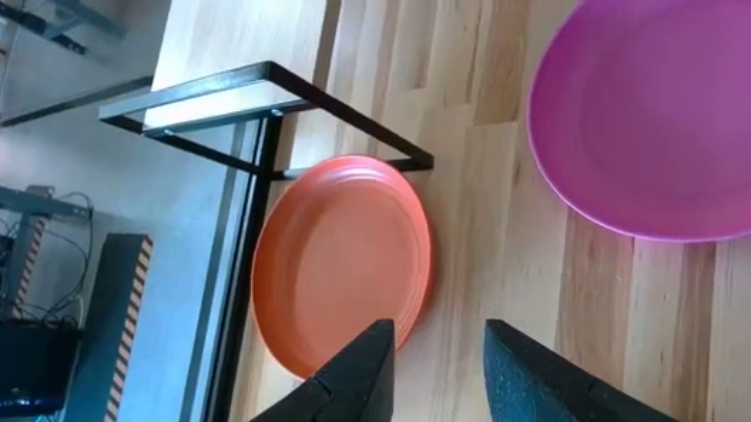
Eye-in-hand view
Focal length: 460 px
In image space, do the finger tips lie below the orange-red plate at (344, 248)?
Yes.
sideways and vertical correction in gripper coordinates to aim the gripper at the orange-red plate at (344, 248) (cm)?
Move the gripper 6cm left and 8cm down.
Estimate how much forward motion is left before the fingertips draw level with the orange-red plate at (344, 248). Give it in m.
0.31m ahead.
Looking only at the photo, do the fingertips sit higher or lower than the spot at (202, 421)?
In the photo, the fingertips appear higher than the spot at (202, 421).
